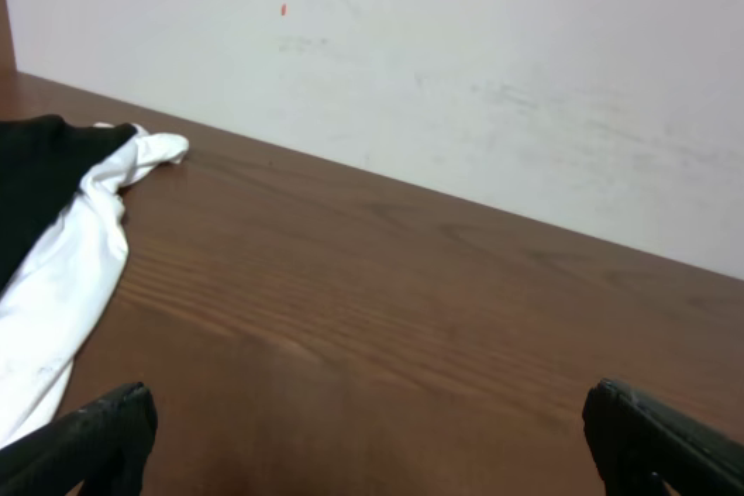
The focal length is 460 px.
Q: left or right of the gripper, the black garment located at (0,169)?
[1] right
[2] left
A: 2
Q: Could you estimate how far the black garment located at (0,169) is from the camera?
[1] 27 inches
[2] 50 inches
[3] 15 inches
A: 3
